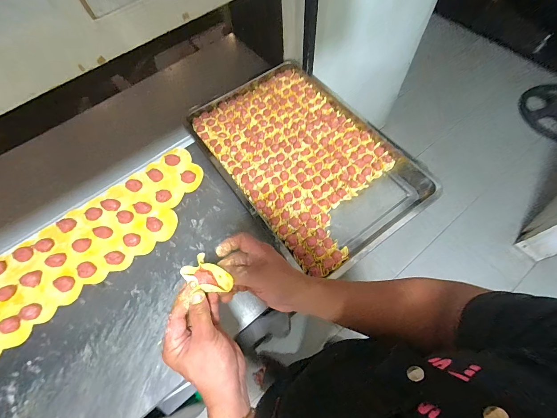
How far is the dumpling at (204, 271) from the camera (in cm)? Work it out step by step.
Edge pixels: (196, 256), (233, 286)
Real size ≈ 6.5 cm
Size in pixels = √((233 - 196)² + (286 - 256)²) = 48 px
Focal length ≈ 270 px
Depth = focal length × real size / size in pixels = 270 × 6.5 / 48 = 36.6 cm
